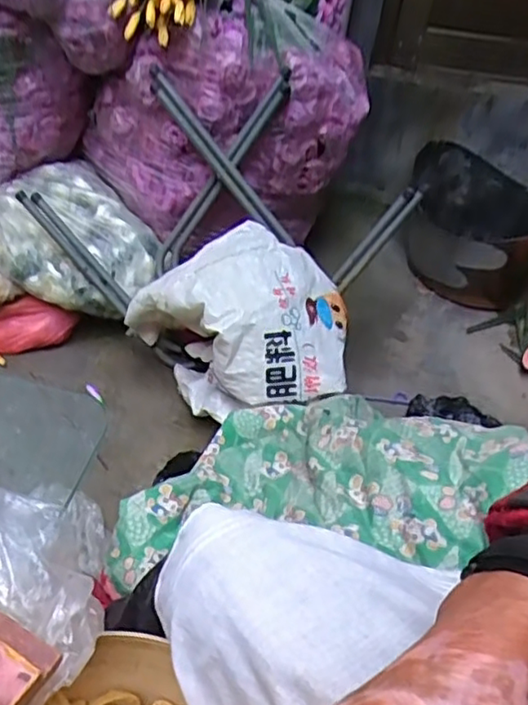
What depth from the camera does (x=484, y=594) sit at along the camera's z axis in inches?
9.94

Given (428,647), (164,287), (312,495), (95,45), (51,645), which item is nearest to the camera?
(428,647)

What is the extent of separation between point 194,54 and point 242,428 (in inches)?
25.97

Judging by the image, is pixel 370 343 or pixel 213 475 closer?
pixel 213 475

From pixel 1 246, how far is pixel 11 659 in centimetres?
93.8

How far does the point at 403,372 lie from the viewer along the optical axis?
4.248 ft

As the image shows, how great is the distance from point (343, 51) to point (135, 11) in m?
0.408

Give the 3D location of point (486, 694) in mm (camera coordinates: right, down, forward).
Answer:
(76, 116, 211)

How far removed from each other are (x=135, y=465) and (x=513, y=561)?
849 mm

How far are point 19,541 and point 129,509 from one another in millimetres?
427

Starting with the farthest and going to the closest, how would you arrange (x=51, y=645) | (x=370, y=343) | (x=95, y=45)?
(x=370, y=343), (x=95, y=45), (x=51, y=645)

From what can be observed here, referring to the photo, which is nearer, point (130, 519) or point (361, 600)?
point (361, 600)

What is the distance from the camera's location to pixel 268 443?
0.941 metres

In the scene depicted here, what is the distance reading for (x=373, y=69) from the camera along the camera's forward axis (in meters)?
1.565

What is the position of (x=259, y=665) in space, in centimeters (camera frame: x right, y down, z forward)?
(-0.3, 19.4, 38.0)

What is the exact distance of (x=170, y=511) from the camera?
0.826m

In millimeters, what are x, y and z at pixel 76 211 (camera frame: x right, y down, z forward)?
(-360, -264, 1252)

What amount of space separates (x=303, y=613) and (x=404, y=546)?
1.170ft

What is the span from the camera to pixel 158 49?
1.164m

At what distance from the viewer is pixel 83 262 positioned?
1.179 metres

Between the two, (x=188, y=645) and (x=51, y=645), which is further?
(x=188, y=645)

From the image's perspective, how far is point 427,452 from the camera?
0.795m

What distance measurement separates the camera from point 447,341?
1387mm
